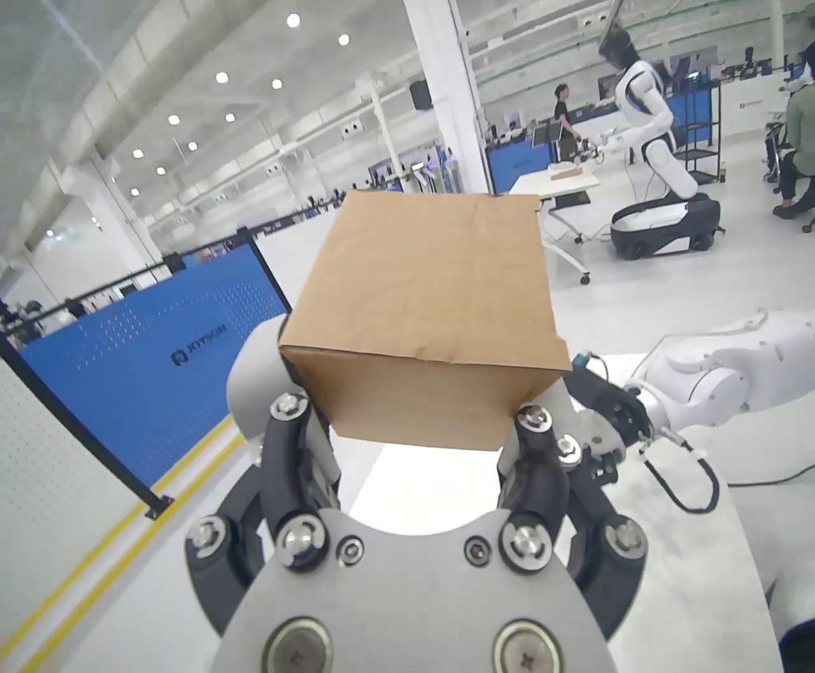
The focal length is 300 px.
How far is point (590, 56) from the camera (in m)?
4.187
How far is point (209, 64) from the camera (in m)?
4.504
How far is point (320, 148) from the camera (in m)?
5.073
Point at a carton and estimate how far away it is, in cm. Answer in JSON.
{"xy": [426, 317], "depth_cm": 8.5}
